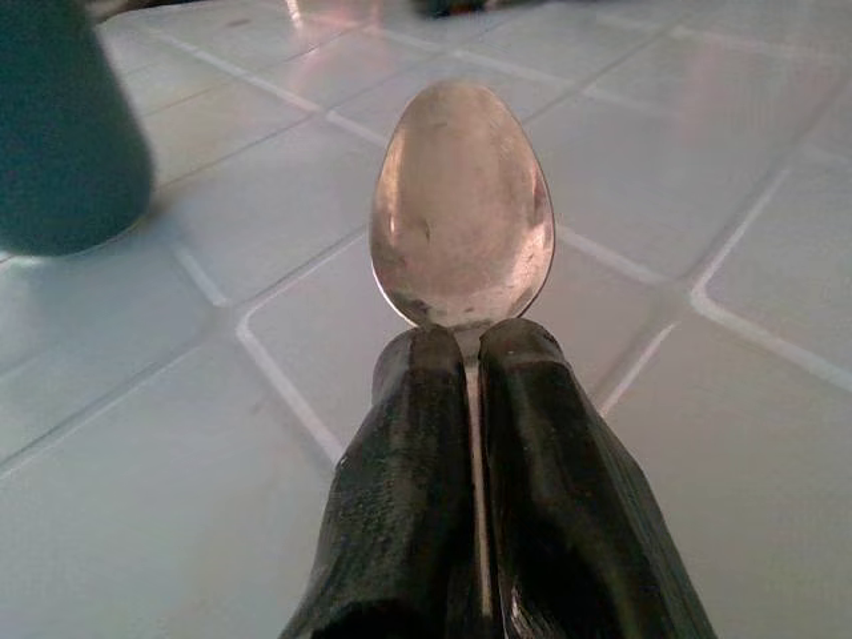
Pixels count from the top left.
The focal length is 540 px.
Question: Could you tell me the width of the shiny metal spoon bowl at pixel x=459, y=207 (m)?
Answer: 0.041 meters.

